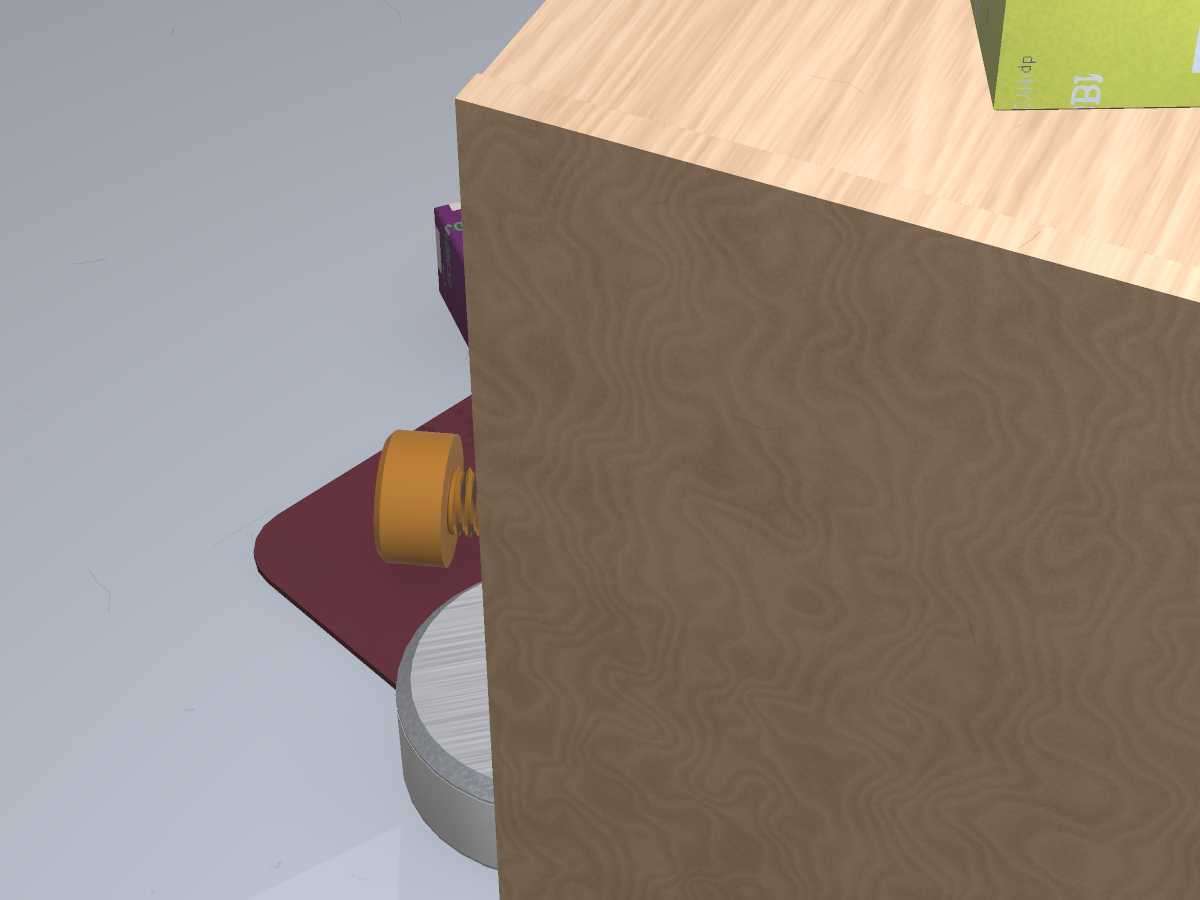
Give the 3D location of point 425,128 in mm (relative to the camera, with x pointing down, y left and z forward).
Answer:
(-112, 61, 902)

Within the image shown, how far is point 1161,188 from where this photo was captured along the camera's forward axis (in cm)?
37.8

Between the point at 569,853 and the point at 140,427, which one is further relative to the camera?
the point at 140,427

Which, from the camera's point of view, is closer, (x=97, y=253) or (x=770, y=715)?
(x=770, y=715)

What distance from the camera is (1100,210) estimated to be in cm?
37.4

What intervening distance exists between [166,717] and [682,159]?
1.202 ft

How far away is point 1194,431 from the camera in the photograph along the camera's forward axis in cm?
37.3

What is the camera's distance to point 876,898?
47.5cm

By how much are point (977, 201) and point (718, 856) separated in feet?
0.53

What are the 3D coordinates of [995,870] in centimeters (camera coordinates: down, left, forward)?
(7.4, -6.9, 45.5)

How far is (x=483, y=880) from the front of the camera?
2.180 ft

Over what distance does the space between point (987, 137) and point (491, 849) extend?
31.6 centimetres

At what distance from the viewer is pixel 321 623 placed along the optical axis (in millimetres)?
728

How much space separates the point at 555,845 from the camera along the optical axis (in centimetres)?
50.9

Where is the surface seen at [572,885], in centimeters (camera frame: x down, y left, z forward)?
(8.6, 0.5, 51.6)

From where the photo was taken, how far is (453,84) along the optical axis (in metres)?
0.92

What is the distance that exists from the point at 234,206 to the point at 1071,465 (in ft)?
1.73

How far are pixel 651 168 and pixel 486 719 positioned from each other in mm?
292

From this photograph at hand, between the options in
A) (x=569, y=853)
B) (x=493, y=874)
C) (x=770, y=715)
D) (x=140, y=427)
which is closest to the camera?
(x=770, y=715)

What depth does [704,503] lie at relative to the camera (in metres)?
0.43

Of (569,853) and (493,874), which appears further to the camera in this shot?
(493,874)

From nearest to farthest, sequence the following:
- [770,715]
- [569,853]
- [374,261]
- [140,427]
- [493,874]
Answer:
[770,715] → [569,853] → [493,874] → [140,427] → [374,261]

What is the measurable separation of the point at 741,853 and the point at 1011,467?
0.12m
